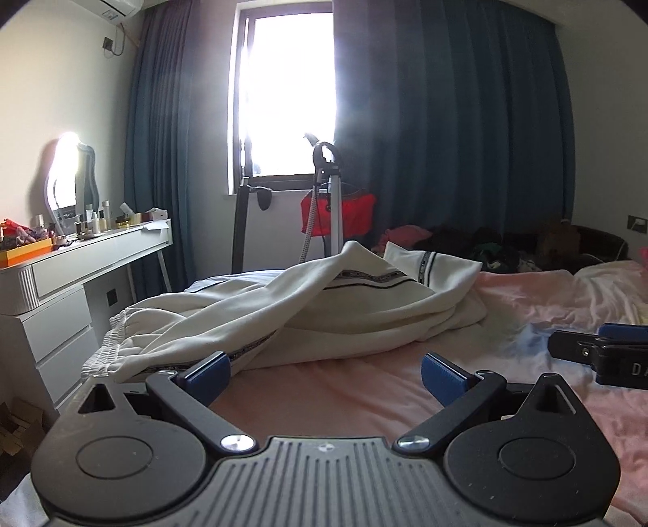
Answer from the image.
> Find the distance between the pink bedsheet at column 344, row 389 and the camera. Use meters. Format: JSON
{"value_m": 0.375}
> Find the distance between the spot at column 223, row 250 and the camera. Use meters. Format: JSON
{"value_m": 1.856}
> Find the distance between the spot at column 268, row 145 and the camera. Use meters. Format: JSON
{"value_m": 1.662}
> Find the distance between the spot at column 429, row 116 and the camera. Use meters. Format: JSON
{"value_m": 1.444}
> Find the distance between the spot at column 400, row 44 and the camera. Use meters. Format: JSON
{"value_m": 1.293}
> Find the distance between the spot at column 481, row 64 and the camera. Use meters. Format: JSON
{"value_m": 1.335}
